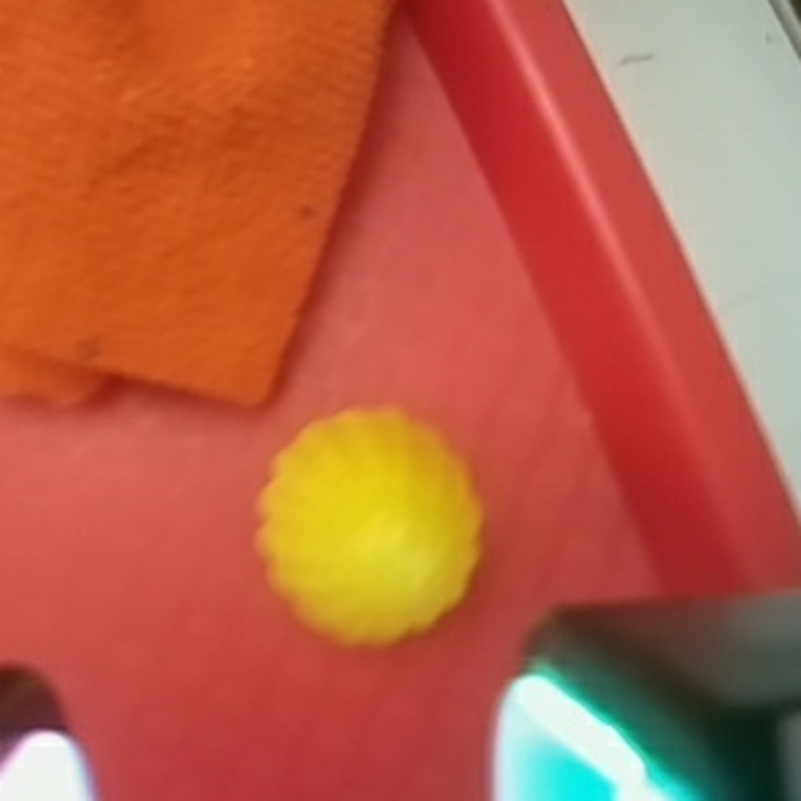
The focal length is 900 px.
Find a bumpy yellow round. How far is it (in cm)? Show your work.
Position in the image: (372, 526)
Edge pixels: (288, 444), (453, 609)
Span in pixels = sqrt((453 - 288)**2 + (609 - 444)**2) = 233 px
Physical span ~ 3.3 cm
Distance = focal length * physical span / span in pixels = 900 * 3.3 / 233 = 12.7 cm
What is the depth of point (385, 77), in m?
0.14
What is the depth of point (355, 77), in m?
0.12
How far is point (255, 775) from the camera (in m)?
0.14
